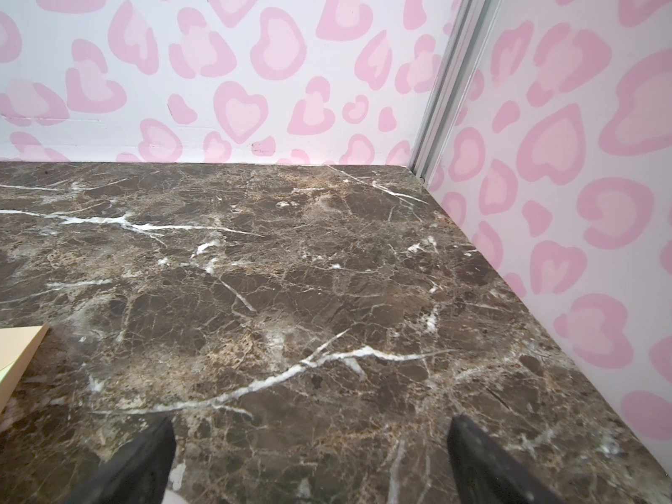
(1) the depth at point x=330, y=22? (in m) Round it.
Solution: 0.35 m
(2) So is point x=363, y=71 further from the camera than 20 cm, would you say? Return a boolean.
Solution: true
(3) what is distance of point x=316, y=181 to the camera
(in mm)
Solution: 385 mm
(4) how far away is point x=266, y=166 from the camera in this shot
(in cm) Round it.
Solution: 40 cm
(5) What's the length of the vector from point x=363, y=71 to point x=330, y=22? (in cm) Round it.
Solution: 7 cm
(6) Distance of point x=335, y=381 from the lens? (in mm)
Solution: 195 mm
